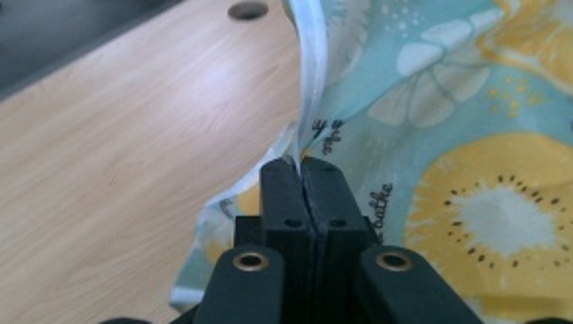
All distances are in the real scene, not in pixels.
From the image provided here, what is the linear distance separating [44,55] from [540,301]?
1.710m

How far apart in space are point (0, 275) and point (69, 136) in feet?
0.460

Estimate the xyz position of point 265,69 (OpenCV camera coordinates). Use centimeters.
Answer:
(-2.2, -9.3, 43.1)

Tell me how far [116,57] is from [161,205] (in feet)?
0.727

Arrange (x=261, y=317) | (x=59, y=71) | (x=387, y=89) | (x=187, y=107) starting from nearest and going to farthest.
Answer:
(x=261, y=317) < (x=387, y=89) < (x=187, y=107) < (x=59, y=71)

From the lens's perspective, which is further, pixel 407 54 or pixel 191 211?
pixel 191 211

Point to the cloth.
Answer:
(503, 128)

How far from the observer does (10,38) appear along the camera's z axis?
157.3cm

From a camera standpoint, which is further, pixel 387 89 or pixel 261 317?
pixel 387 89

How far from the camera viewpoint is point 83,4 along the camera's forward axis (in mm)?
1719

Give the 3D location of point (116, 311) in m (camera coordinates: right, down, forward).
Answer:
(-0.110, 0.096, 0.265)

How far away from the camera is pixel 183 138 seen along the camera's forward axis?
369 mm

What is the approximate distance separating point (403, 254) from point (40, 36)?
6.077ft

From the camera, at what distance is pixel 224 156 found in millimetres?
353

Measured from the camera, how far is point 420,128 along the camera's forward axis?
156mm

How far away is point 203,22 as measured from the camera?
0.500 meters

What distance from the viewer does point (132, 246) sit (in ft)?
0.976

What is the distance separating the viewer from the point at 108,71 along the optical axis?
1.451ft

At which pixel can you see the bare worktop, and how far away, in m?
(32, 189), 0.336 m
